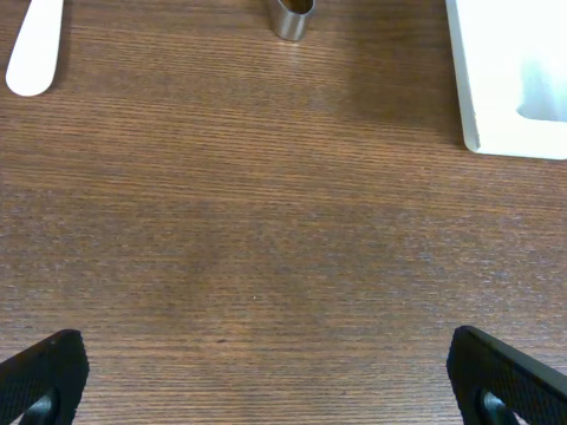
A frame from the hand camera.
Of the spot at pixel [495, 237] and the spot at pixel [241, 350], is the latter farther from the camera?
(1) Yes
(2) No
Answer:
(2)
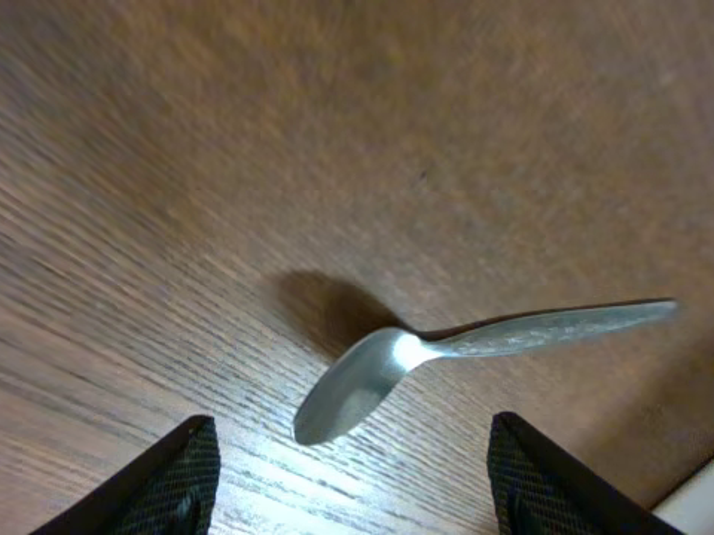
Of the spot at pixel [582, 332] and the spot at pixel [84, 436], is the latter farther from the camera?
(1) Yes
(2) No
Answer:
(2)
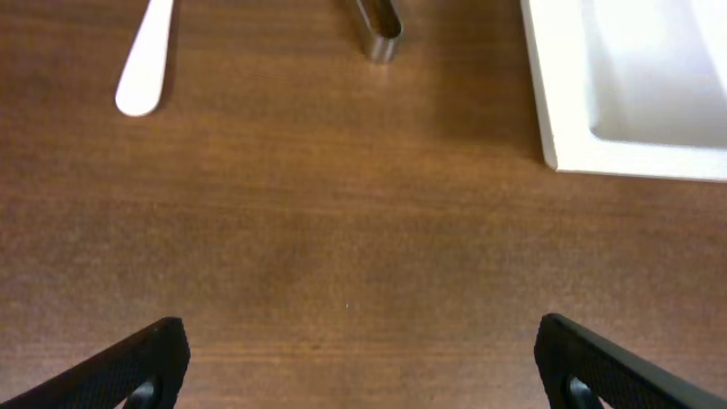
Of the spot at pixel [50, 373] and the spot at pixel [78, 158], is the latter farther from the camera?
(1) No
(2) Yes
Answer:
(2)
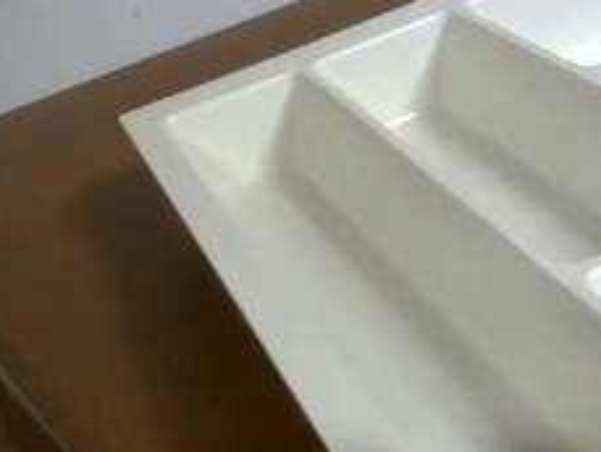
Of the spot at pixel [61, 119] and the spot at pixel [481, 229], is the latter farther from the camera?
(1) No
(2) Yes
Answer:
(1)
